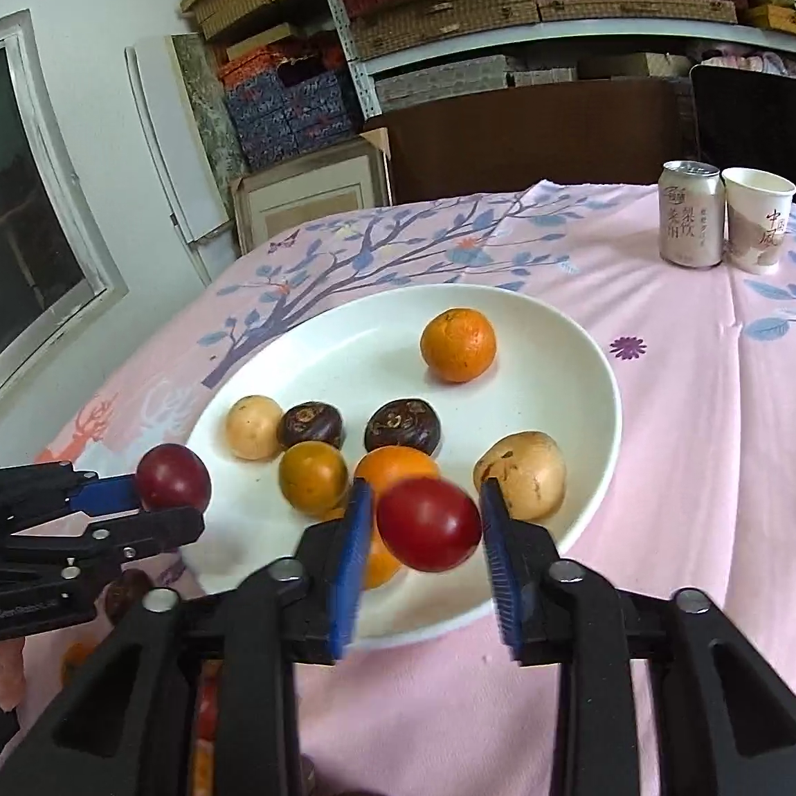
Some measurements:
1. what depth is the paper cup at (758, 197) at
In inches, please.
I'd say 9.7 in.
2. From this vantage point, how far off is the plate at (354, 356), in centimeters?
31.4 cm, roughly.
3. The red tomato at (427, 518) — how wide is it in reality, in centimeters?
That'd be about 2.5 cm.
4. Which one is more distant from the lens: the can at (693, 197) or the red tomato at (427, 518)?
It would be the can.
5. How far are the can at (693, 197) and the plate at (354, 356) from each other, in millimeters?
approx 311 mm
